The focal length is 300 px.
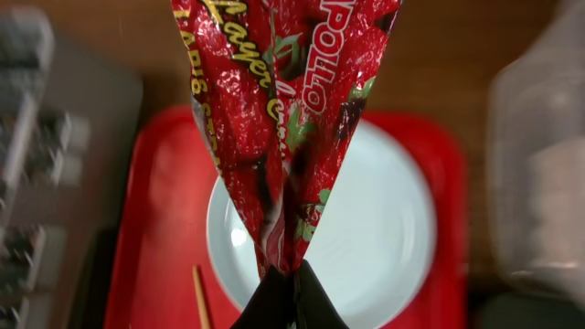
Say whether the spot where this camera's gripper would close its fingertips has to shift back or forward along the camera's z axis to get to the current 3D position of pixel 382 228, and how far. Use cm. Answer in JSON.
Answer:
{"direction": "forward", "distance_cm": 15.1}

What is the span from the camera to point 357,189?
0.846 feet

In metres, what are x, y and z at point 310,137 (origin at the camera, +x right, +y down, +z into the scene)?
(0.006, -0.008, 0.092)

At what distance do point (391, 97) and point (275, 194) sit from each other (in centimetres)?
22.4

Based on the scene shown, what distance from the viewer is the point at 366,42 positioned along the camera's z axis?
0.087m

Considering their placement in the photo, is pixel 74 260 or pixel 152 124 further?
pixel 152 124

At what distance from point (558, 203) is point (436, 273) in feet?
0.326

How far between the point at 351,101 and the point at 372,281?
7.80 inches

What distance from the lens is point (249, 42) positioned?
0.274 feet

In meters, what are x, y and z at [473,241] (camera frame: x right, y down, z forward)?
(0.151, 0.064, 0.242)

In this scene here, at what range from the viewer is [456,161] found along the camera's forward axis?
24.3 cm

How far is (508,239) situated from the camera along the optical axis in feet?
0.766

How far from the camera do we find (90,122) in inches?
10.29

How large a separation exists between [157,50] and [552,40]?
388 mm

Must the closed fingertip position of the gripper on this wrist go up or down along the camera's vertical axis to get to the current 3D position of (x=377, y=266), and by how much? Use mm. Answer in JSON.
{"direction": "down", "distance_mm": 49}

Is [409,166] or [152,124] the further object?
[152,124]

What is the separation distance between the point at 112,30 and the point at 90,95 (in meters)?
0.135

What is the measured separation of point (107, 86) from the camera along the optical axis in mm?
275

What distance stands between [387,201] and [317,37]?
0.188m

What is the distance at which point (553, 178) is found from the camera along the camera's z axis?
8.50 inches

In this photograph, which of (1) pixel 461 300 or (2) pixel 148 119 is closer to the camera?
(1) pixel 461 300

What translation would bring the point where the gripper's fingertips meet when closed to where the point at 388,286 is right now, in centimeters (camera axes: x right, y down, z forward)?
(7.8, 6.3, 13.9)

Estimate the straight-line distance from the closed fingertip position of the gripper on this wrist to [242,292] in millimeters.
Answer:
186

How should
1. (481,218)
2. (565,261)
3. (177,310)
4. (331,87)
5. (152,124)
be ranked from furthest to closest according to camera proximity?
1. (152,124)
2. (177,310)
3. (481,218)
4. (565,261)
5. (331,87)

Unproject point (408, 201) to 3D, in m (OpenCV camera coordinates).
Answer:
(0.096, 0.031, 0.240)

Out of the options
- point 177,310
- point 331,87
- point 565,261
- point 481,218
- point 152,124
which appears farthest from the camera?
point 152,124

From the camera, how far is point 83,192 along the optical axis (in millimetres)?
261
